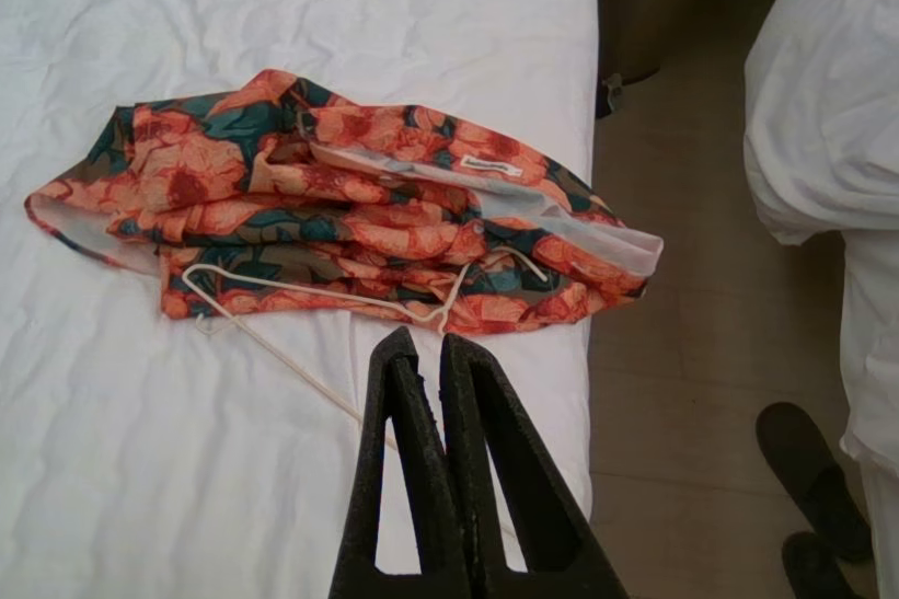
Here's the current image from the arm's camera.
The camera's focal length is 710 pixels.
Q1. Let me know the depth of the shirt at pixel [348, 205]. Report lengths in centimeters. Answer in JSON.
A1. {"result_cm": 62.5}

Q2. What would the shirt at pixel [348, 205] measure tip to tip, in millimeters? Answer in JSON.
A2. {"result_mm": 539}

